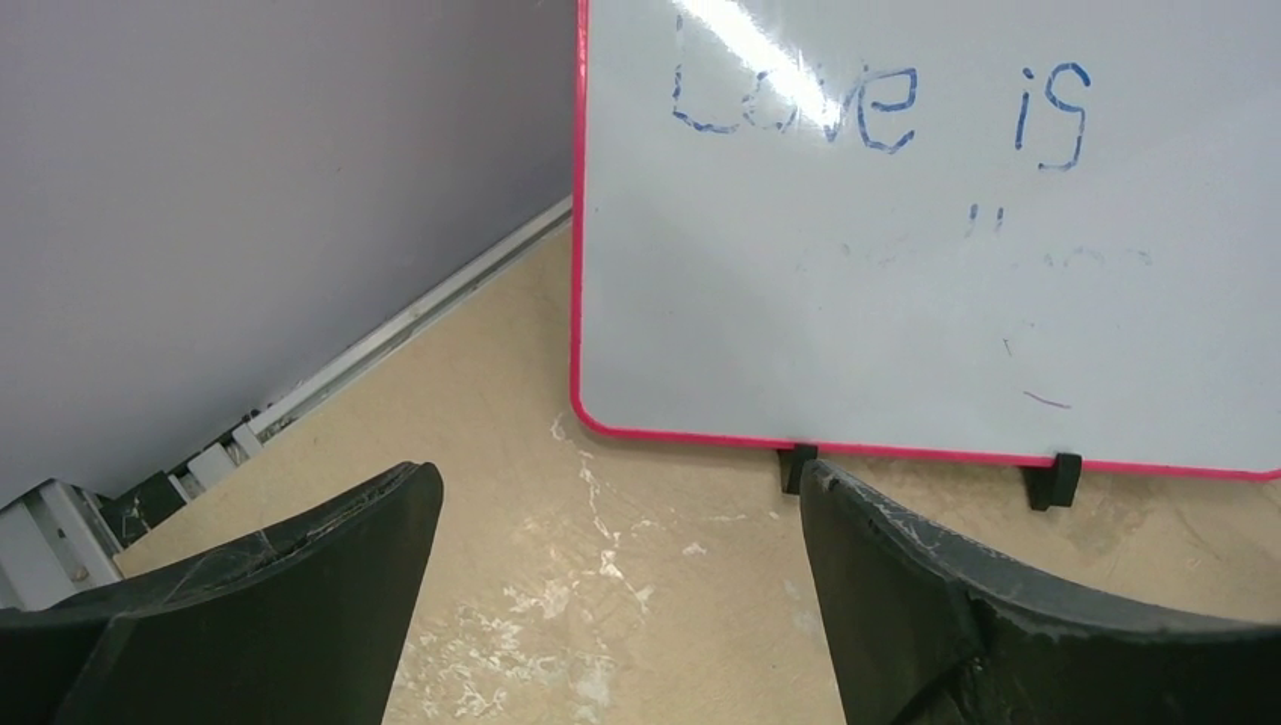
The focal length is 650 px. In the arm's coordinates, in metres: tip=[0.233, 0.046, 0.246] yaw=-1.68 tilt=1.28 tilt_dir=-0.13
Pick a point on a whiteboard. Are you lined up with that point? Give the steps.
Whiteboard: at (926, 245)
Going straight down, the gripper lands at: (609, 598)
Offset right in the image ≈ 0.156 m
Offset up in the image ≈ 0.159 m
Image right, in the arm's axes = (cos(yaw), sin(yaw)) = (cos(-1.68), sin(-1.68)) = (-0.109, -0.994)
Image up, in the arm's axes = (-sin(yaw), cos(yaw)) = (0.994, -0.109)
Move = offset right * image right + offset up * image up = 0.156 * (-0.109, -0.994) + 0.159 * (0.994, -0.109) = (0.141, -0.172) m
Goal = tip + move = (0.233, 0.046) + (0.141, -0.172) = (0.374, -0.126) m
Length of the move = sqrt(0.141^2 + (-0.172)^2) = 0.222 m
Lined up (within 0.02 m)? 0.222 >= 0.02, so no
